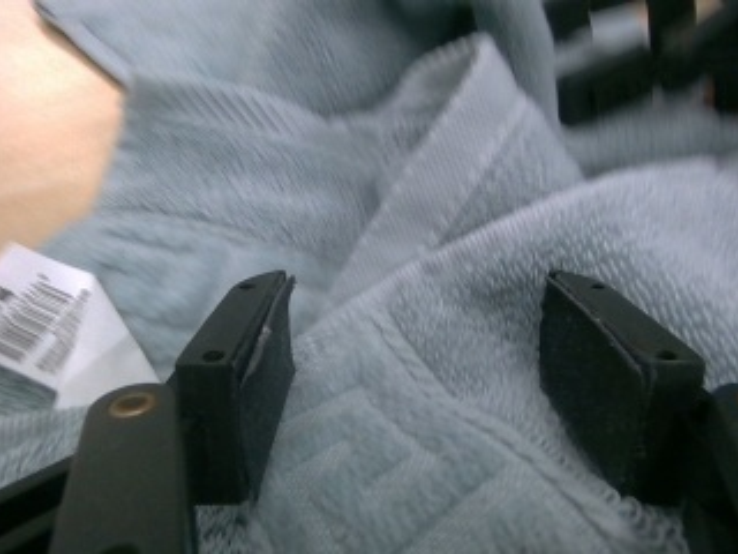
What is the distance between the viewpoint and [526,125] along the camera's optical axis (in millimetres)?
122

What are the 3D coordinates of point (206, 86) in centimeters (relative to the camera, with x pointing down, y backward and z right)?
(-6.3, -16.5, -5.4)

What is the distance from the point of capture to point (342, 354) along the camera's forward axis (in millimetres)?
105

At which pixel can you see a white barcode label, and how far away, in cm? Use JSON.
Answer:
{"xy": [28, 315], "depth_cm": 11.0}

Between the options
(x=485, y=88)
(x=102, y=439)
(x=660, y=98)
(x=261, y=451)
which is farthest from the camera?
(x=660, y=98)

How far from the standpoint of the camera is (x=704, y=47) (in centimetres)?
17.5

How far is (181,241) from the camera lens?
140 millimetres

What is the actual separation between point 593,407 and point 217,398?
5.9 centimetres

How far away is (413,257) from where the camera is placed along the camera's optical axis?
11.7cm

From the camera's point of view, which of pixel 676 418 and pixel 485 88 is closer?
pixel 676 418

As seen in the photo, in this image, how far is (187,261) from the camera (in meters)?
0.134

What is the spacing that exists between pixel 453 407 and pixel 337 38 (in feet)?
0.509

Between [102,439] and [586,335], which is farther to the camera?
[586,335]

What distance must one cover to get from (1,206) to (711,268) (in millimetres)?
171

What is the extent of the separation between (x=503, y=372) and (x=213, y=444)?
0.183ft

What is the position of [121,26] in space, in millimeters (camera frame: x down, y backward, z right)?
(-95, -190, -95)

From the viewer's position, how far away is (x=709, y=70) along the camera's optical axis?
0.180 meters

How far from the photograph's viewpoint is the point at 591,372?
82 millimetres
